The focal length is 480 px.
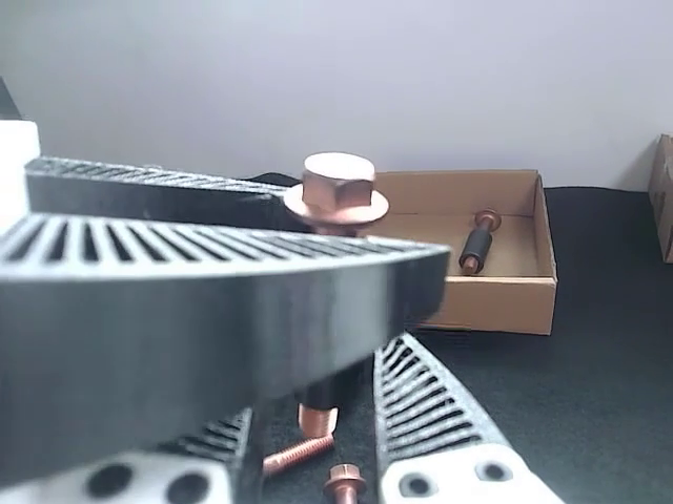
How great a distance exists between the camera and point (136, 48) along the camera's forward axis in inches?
20.11

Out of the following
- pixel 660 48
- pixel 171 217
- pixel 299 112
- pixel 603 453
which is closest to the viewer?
pixel 171 217

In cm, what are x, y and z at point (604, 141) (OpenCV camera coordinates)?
(23.4, -8.9, 41.2)

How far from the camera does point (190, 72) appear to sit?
0.507 m

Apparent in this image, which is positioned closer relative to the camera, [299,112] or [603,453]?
[603,453]

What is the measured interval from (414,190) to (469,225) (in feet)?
0.188

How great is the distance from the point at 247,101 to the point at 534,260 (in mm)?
327

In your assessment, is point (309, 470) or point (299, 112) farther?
point (299, 112)

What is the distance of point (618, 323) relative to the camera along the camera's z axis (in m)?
0.302

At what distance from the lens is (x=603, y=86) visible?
1.279 ft

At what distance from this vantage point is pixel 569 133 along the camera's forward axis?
419 millimetres

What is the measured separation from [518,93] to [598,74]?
0.061m

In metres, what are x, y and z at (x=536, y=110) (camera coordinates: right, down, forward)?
(0.179, -0.116, 0.418)

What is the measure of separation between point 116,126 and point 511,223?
18.16 inches

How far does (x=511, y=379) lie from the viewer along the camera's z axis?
0.919 feet

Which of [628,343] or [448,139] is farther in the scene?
[448,139]

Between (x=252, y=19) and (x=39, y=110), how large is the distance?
325 mm

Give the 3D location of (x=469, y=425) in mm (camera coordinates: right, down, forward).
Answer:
(25, 33, 88)

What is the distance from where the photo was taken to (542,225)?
34.0 centimetres

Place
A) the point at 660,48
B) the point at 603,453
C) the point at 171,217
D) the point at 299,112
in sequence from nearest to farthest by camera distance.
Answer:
the point at 171,217, the point at 603,453, the point at 660,48, the point at 299,112

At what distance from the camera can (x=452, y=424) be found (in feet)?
0.286

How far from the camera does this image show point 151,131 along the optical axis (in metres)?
0.565

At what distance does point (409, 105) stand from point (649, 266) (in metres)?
0.240
